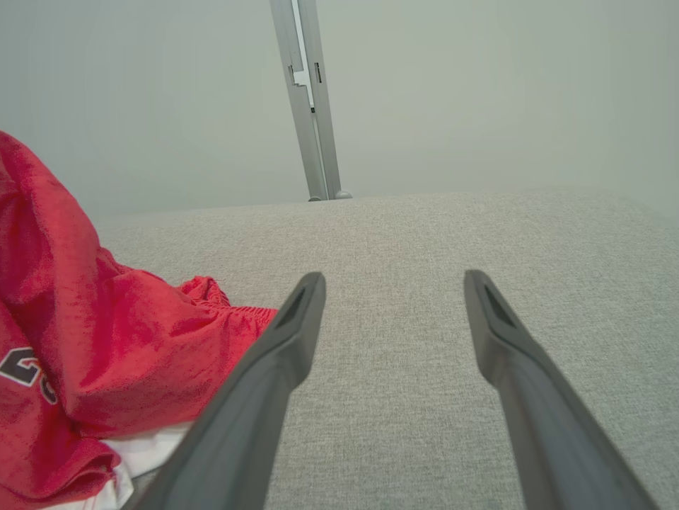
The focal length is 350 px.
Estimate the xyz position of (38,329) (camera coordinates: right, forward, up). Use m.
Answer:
(-0.162, 0.202, -0.040)

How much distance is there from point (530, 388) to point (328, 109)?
2.358 feet

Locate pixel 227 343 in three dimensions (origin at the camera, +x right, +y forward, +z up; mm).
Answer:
(-63, 207, -50)

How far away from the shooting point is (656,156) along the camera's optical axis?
674 millimetres

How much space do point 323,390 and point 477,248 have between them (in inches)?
7.57

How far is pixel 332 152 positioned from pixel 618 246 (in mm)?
573

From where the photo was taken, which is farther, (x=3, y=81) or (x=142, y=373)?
(x=3, y=81)

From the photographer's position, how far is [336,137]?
736 mm

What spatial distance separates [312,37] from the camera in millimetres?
640

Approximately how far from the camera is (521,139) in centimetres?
69.1

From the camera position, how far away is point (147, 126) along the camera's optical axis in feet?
2.456

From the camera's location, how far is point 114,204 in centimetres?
85.5

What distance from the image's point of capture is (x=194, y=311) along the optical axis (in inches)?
8.28

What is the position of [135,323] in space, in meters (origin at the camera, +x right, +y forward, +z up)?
(-0.109, 0.201, -0.037)

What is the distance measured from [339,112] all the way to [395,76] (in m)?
0.131

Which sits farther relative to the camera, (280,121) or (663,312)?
(280,121)

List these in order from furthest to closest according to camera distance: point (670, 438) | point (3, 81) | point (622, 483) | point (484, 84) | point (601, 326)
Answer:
1. point (3, 81)
2. point (484, 84)
3. point (601, 326)
4. point (670, 438)
5. point (622, 483)

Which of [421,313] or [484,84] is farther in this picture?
[484,84]

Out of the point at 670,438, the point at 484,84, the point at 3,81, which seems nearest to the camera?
the point at 670,438

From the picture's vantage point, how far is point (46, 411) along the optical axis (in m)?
0.189

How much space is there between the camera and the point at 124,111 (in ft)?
2.414

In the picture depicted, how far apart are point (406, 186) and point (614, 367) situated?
0.621m

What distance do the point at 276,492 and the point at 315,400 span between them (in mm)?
50
